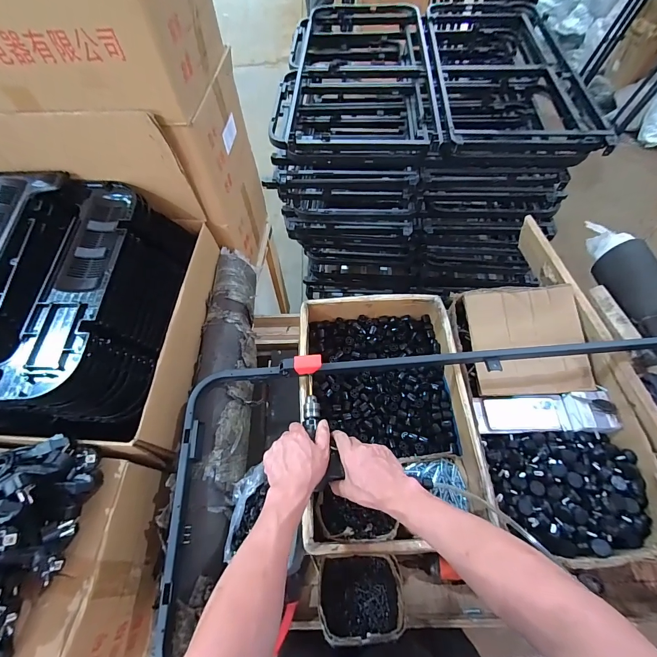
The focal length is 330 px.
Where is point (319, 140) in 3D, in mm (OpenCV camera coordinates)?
(-31, -610, 1085)

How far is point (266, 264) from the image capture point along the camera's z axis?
1345 mm

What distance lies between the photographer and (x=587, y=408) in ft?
2.414

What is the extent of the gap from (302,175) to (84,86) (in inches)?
27.69

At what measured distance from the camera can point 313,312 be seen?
2.840ft

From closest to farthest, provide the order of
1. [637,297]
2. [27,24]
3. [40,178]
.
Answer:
1. [27,24]
2. [40,178]
3. [637,297]

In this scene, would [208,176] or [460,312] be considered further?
[460,312]

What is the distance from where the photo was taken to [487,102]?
1.411m

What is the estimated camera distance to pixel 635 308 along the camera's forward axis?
829mm

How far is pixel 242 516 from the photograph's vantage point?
0.602 m

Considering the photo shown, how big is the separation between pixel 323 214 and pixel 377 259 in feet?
1.347

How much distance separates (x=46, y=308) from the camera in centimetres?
60.0

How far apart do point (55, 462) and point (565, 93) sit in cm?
186.6

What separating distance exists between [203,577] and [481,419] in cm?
62.7

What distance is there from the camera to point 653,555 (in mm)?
568

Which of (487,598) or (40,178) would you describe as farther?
(40,178)

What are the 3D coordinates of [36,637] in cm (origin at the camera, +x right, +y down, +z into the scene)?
(-42.1, 44.7, 48.3)

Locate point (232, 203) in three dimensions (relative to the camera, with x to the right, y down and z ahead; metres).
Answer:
(-0.248, -0.323, 0.866)

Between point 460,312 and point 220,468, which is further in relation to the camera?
point 460,312

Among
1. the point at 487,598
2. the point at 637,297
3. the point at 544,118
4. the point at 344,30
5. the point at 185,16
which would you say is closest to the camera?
the point at 487,598

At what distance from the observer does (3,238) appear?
24.80 inches

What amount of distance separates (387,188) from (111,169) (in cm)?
89.0

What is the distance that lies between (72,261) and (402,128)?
132.1 centimetres
